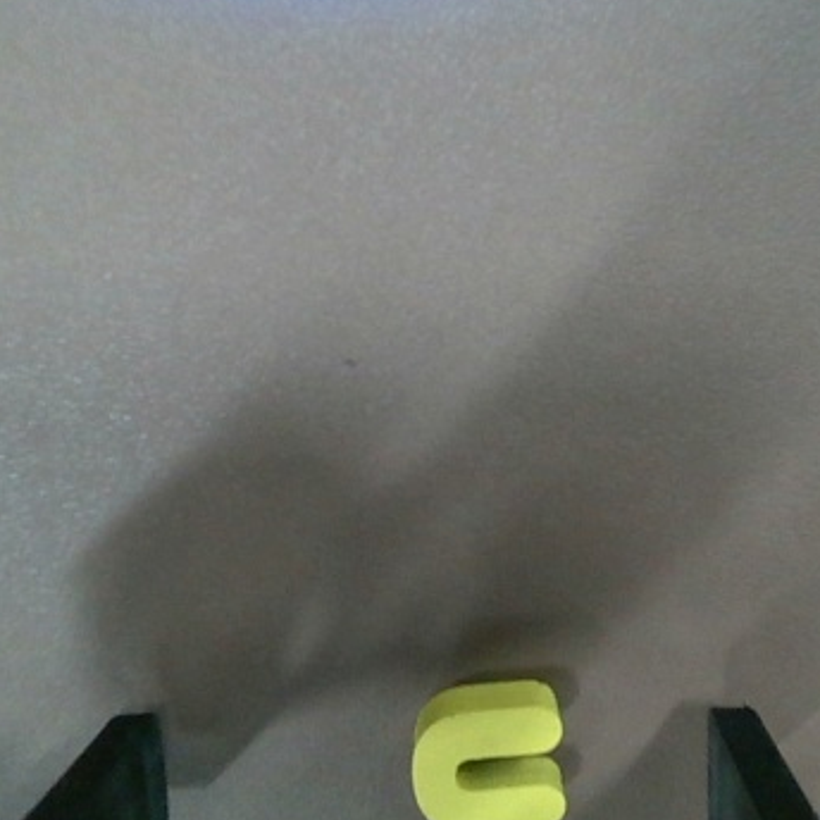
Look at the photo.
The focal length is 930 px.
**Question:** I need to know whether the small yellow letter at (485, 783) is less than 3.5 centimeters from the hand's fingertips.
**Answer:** Yes.

